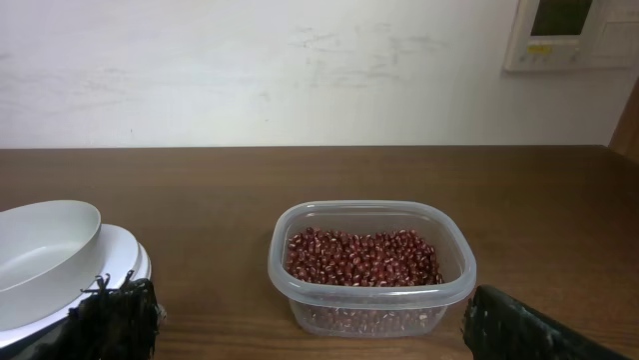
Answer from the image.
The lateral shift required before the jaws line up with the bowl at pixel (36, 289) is one hundred ninety-six millimetres to the left.
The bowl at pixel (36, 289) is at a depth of two hundred twenty-four millimetres.
